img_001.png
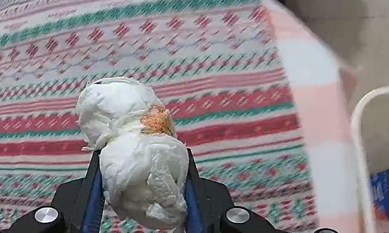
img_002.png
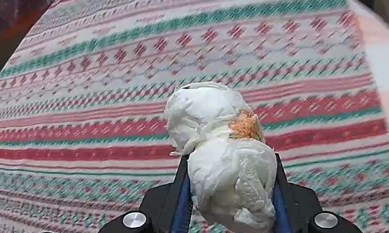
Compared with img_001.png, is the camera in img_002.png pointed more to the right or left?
Left.
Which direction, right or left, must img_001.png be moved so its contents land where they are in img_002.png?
Right.
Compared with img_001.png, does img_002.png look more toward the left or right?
Left.
